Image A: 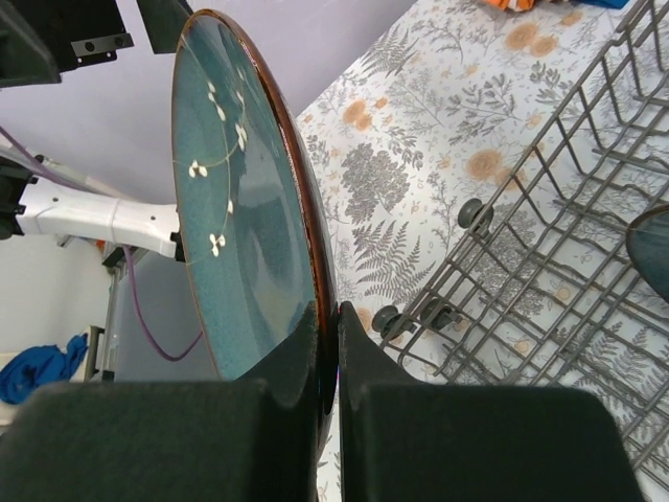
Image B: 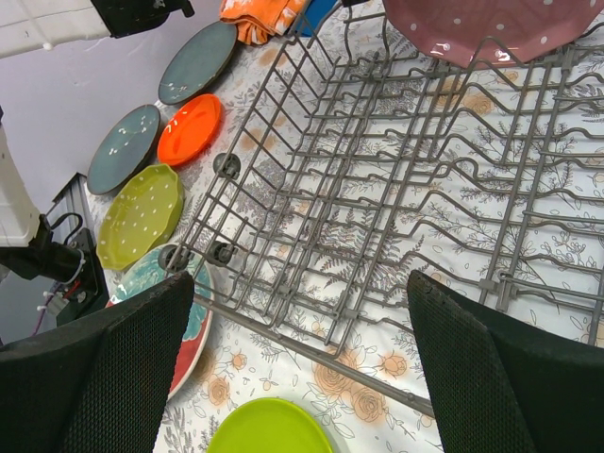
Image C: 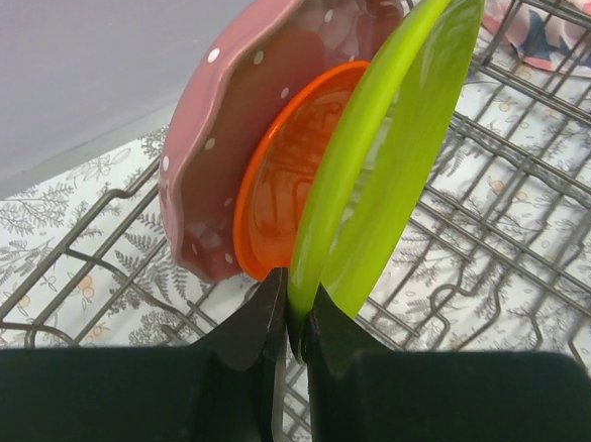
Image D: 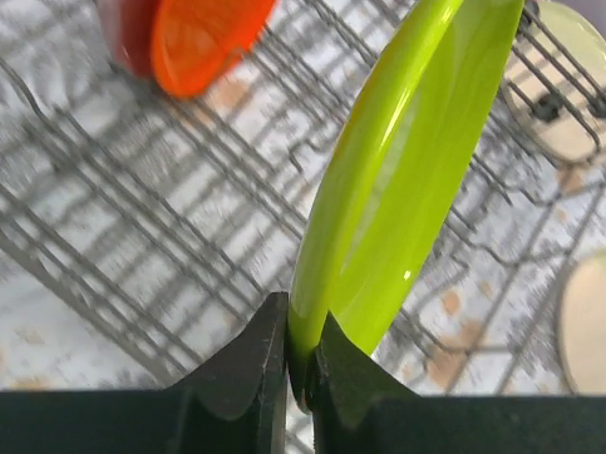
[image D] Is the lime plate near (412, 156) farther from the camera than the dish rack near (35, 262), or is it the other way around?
The dish rack.
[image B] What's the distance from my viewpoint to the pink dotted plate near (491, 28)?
35.9 cm.
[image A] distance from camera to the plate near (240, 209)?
22.3 cm.
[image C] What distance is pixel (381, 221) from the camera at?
20.4 cm.
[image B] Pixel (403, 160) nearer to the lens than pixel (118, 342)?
No.
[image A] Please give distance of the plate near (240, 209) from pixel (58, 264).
256.7 cm.
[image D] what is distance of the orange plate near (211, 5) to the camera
35.6 cm.
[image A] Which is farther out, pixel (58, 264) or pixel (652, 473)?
Pixel (58, 264).
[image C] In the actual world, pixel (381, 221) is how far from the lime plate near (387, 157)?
3.5 cm.
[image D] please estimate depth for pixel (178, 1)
30.8 cm.
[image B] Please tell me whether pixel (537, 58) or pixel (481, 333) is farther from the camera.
Pixel (537, 58).
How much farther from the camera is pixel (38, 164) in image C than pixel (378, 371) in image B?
5.0 cm.
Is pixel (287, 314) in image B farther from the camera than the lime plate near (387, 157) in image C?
Yes.
